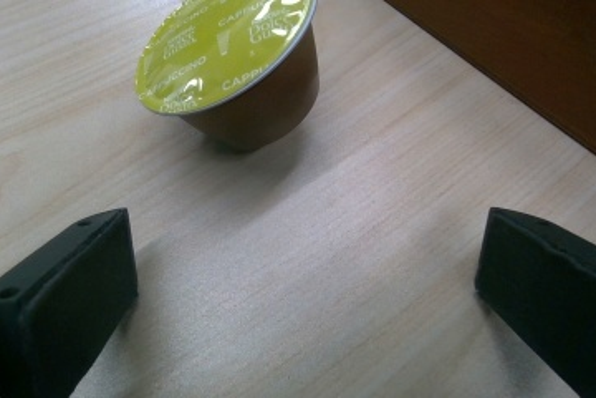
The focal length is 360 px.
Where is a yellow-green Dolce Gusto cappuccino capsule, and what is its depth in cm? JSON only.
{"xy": [227, 73], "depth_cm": 8.4}
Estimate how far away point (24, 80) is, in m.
0.135
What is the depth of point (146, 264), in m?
0.104
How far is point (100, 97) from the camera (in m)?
0.131
